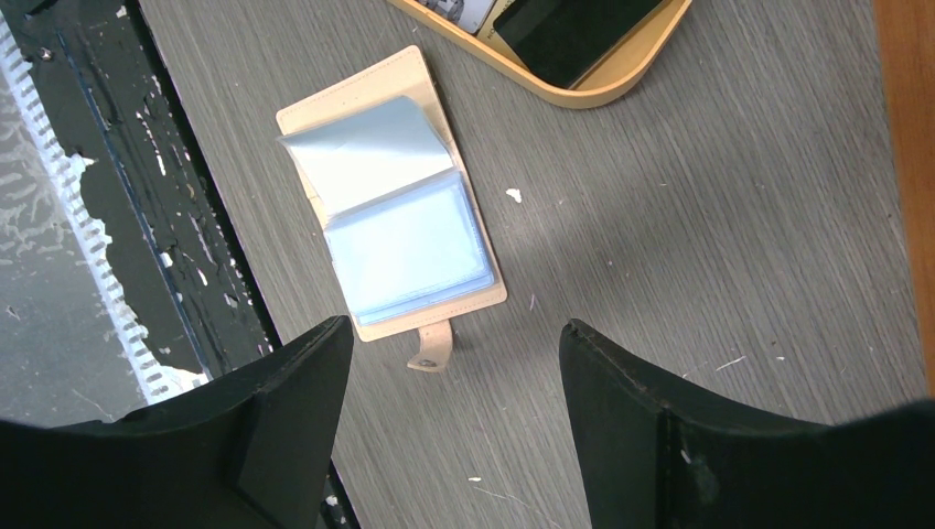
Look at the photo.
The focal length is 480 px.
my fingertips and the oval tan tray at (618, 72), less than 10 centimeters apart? No.
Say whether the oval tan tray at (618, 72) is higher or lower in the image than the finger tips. Higher.
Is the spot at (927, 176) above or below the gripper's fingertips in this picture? Above.
